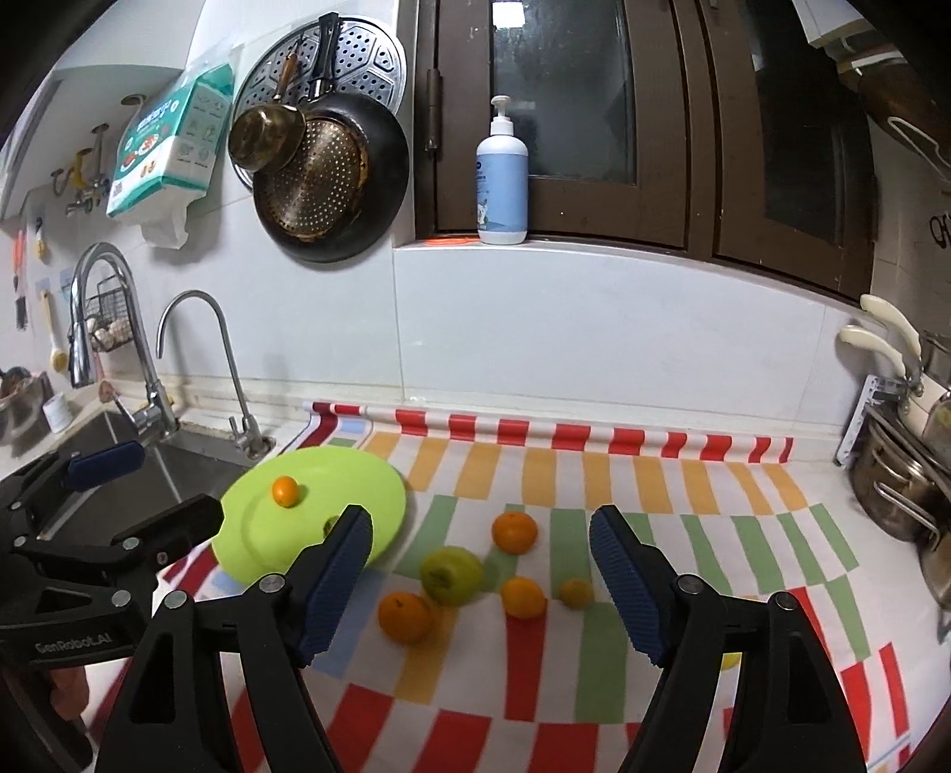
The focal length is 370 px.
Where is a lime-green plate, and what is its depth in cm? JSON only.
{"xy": [259, 540], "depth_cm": 30.7}
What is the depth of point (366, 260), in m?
0.414
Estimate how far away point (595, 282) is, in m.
0.385
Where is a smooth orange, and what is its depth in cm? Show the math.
Location: (513, 530)
Endpoints: (492, 533), (538, 533)
Span in the image = 538 - 492 = 46 px
Actual span ≈ 4.1 cm
Depth = focal length · actual span / span in the image = 370 · 4.1 / 46 = 33.0 cm
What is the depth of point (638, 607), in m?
0.072
